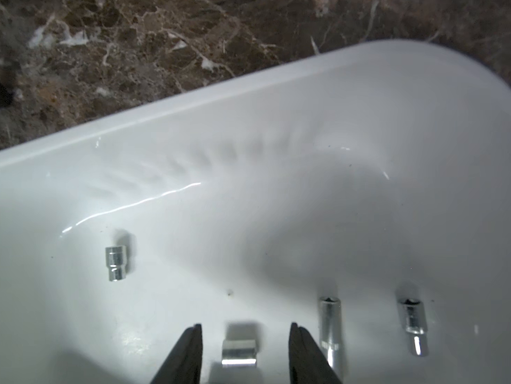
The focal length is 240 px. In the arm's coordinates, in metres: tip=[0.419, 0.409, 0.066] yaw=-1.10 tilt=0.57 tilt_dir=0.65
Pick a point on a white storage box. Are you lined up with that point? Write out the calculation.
White storage box: at (236, 132)
Where the gripper would land: (251, 302)
Gap right in the picture ~ -0.005 m
Gap up in the picture ~ 0.081 m
Picture right, in the arm's axes = (cos(yaw), sin(yaw)) = (cos(-1.10), sin(-1.10)) = (0.454, -0.891)
Picture up, in the arm's axes = (-sin(yaw), cos(yaw)) = (0.891, 0.454)
Move = gap right * picture right + gap up * picture up = -0.005 * (0.454, -0.891) + 0.081 * (0.891, 0.454) = (0.070, 0.041) m
Goal = tip + move = (0.419, 0.409) + (0.070, 0.041) = (0.489, 0.450) m
Distance to move = sqrt(0.070**2 + 0.041**2) = 0.081 m
Lined up (within 0.02 m)? 0.081 >= 0.02, so no
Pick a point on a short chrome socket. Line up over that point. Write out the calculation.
Short chrome socket: at (239, 353)
Where the gripper would land: (251, 302)
Gap right in the picture ~ -0.007 m
Gap up in the picture ~ -0.028 m
Picture right, in the arm's axes = (cos(yaw), sin(yaw)) = (cos(-1.10), sin(-1.10)) = (0.454, -0.891)
Picture up, in the arm's axes = (-sin(yaw), cos(yaw)) = (0.891, 0.454)
Move = gap right * picture right + gap up * picture up = -0.007 * (0.454, -0.891) + (-0.028) * (0.891, 0.454) = (-0.028, -0.006) m
Goal = tip + move = (0.419, 0.409) + (-0.028, -0.006) = (0.391, 0.403) m
Distance to move = sqrt((-0.028)**2 + (-0.006)**2) = 0.029 m
Lined up before the move (within 0.02 m)? 0.029 >= 0.02, so no
